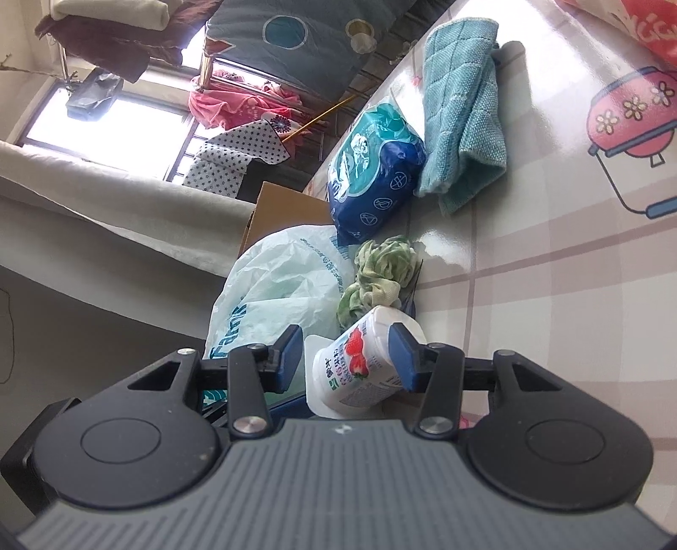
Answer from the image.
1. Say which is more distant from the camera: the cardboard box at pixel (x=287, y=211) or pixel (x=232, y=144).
pixel (x=232, y=144)
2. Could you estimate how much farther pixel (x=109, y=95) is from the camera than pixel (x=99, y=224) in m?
roughly 0.38 m
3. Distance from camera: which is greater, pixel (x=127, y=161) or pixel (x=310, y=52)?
pixel (x=127, y=161)
